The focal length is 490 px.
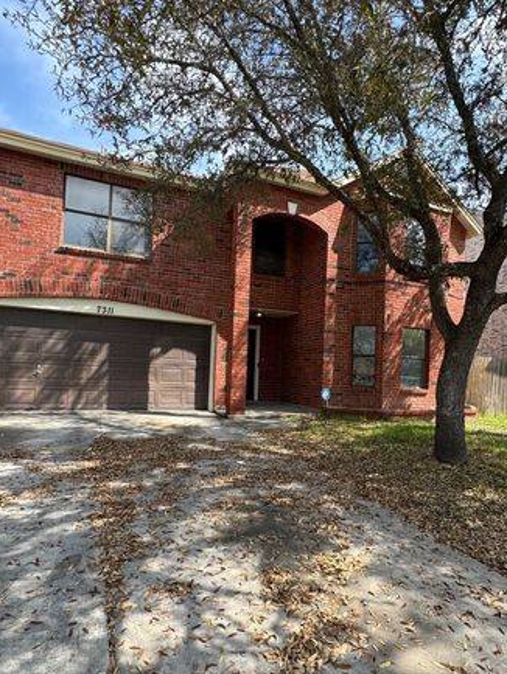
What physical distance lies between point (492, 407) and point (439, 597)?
44.1 ft

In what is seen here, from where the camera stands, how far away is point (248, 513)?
192 inches

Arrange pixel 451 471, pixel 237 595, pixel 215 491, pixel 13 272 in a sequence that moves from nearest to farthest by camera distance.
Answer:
pixel 237 595 → pixel 215 491 → pixel 451 471 → pixel 13 272

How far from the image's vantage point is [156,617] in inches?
117

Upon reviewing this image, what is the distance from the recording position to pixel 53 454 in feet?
24.1

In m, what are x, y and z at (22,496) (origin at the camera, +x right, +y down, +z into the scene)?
(-2.45, 1.71, 5.25)

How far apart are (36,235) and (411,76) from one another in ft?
28.9

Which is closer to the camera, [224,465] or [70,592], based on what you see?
[70,592]

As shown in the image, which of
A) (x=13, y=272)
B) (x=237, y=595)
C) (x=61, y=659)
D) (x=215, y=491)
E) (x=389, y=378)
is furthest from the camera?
(x=389, y=378)

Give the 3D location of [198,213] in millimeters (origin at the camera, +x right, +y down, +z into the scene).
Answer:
(-1079, -2442, 10005)

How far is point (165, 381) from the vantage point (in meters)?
12.7

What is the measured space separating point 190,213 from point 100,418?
4.90m

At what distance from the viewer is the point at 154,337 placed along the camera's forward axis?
12.6 metres

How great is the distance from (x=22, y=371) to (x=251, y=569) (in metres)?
9.25

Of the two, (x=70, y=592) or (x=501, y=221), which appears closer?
(x=70, y=592)

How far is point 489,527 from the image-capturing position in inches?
184

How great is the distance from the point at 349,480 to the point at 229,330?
7145 millimetres

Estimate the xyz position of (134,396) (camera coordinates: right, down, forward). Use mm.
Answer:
(-2957, 1536, 12343)

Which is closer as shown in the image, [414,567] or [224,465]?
[414,567]

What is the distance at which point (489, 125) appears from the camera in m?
7.96

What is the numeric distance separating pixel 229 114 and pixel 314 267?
7.24 metres

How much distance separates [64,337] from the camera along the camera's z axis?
11635 millimetres

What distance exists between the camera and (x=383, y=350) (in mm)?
13226
